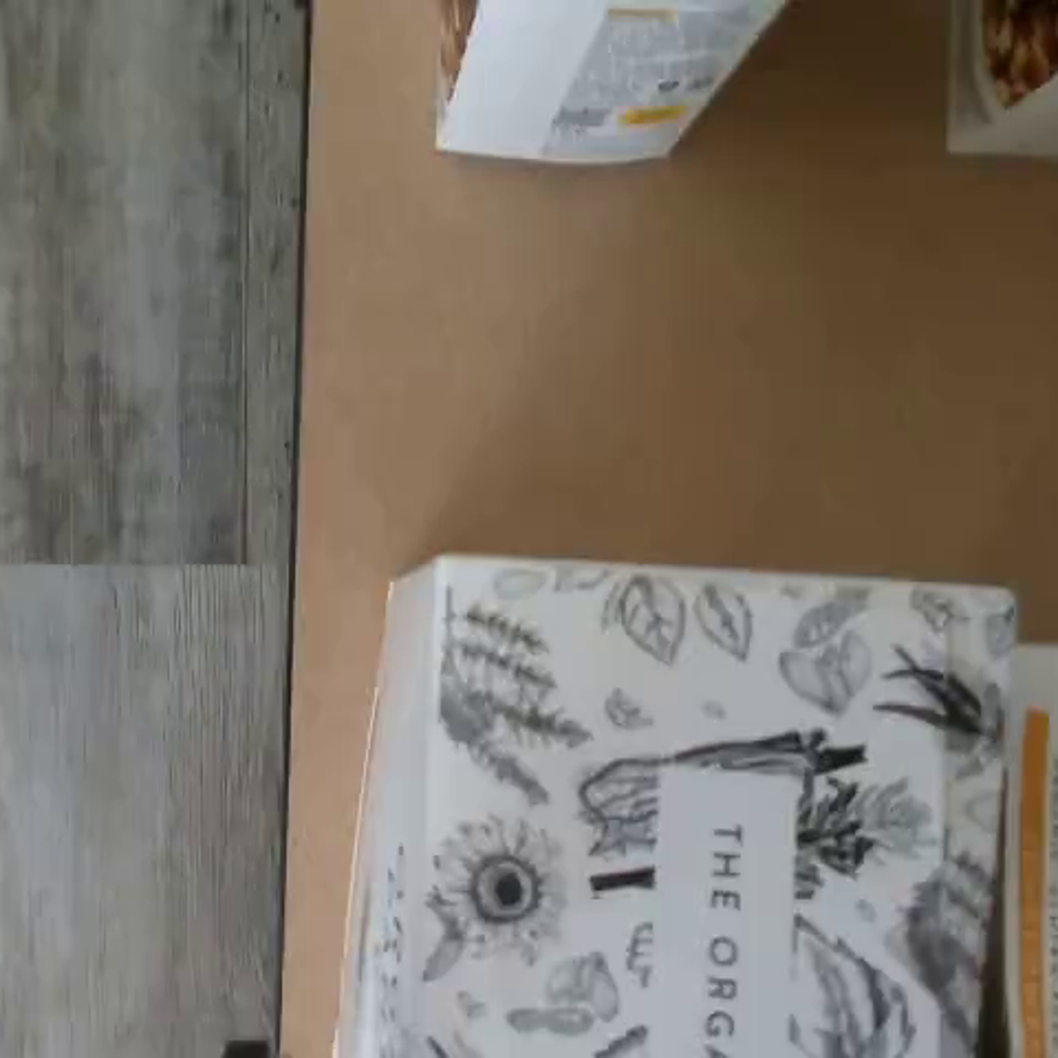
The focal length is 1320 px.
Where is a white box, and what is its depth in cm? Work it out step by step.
Position in the image: (545, 78)
Edge pixels: (441, 81), (724, 81)
Apparent span = 724 - 441 = 283 px
True span: about 6.0 cm
Distance from the camera = focal length * true span / apparent span = 1320 * 6.0 / 283 = 28.0 cm
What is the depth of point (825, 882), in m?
0.14
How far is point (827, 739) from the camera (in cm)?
14.1
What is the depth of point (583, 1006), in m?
0.14
